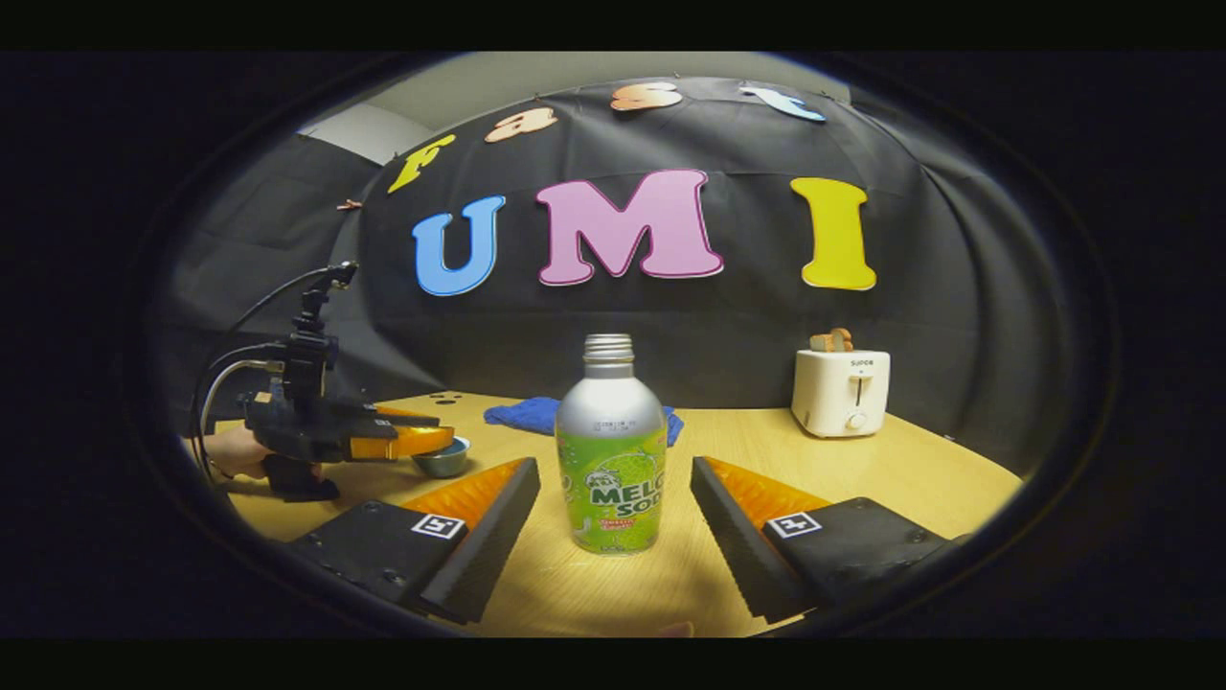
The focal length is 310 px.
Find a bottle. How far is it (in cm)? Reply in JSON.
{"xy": [610, 425], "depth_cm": 16.1}
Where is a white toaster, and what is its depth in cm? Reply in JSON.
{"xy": [840, 389], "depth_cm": 35.8}
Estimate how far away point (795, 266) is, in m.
0.502
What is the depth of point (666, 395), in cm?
63.1
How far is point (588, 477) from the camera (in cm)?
16.5
